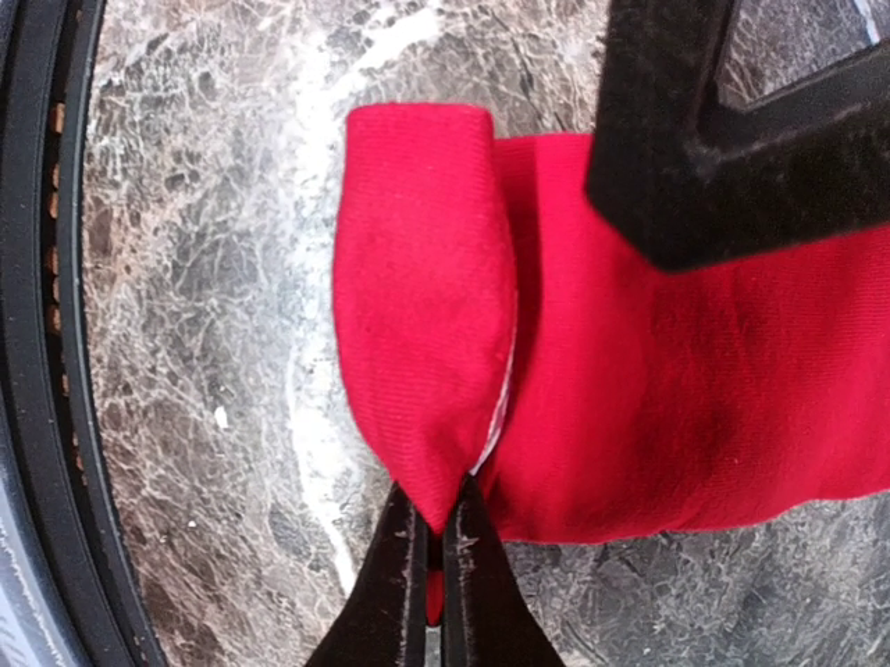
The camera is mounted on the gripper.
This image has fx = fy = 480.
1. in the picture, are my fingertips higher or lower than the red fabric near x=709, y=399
Lower
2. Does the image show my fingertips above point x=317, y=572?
Yes
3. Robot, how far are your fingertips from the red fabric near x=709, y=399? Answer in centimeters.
About 5.7 cm
